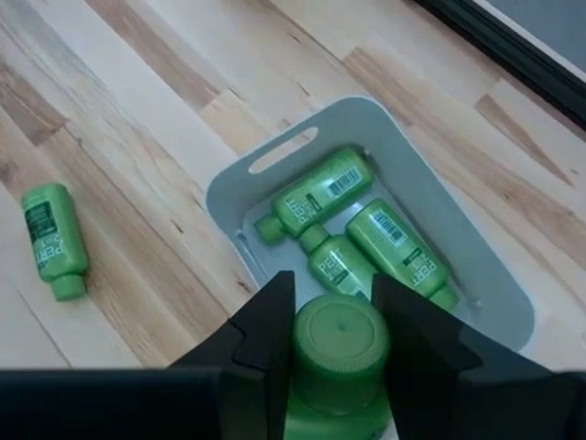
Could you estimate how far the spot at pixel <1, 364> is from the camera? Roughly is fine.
Roughly 331 mm.
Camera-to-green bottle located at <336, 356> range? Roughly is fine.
Roughly 80 mm.
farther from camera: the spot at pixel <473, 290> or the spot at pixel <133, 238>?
The spot at pixel <133, 238>, I'd say.
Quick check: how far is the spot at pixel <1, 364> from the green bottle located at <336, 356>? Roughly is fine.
About 367 mm apart.
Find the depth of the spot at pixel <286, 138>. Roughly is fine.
Close to 279 mm.
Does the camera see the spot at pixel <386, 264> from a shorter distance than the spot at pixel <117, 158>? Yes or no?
yes
